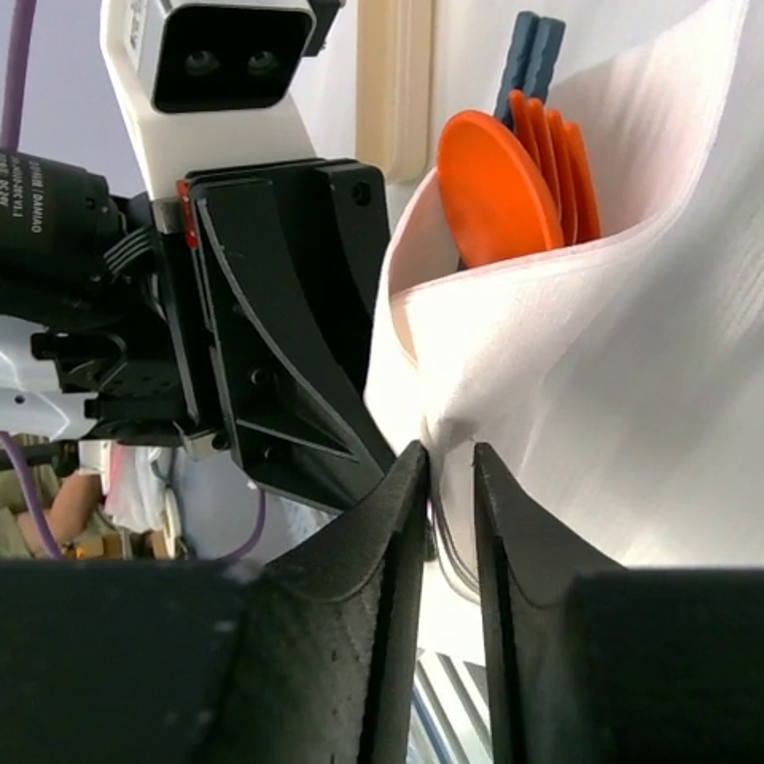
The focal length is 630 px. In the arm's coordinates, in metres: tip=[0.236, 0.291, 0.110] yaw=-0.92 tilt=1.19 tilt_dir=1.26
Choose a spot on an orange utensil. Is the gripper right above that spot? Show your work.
Orange utensil: pixel (500, 210)
Where the gripper would land: (691, 436)
Offset right in the picture ~ 0.034 m (measured in the arm's xy plane; from this camera angle, the point appears left of the landing spot)
Offset up in the picture ~ 0.050 m
Picture right, in the arm's axes = (cos(yaw), sin(yaw)) = (cos(-0.92), sin(-0.92)) = (0.606, -0.796)
Picture up, in the arm's axes = (-sin(yaw), cos(yaw)) = (0.796, 0.606)
Move = offset right * picture right + offset up * picture up = 0.034 * (0.606, -0.796) + 0.050 * (0.796, 0.606) = (0.060, 0.003) m
Goal = tip + move = (0.236, 0.291) + (0.060, 0.003) = (0.296, 0.294) m
Length of the move = sqrt(0.060**2 + 0.003**2) = 0.060 m
Lined up (within 0.02 m)? 0.060 >= 0.02, so no
